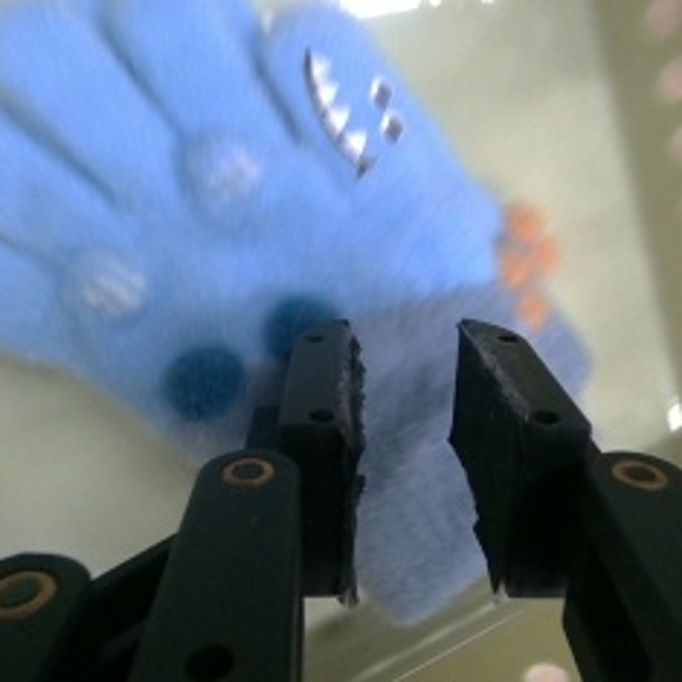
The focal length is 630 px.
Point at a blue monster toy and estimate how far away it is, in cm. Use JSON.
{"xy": [204, 181], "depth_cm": 9.6}
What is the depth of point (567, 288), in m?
0.170
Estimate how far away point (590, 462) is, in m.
0.071
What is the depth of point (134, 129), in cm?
9.6
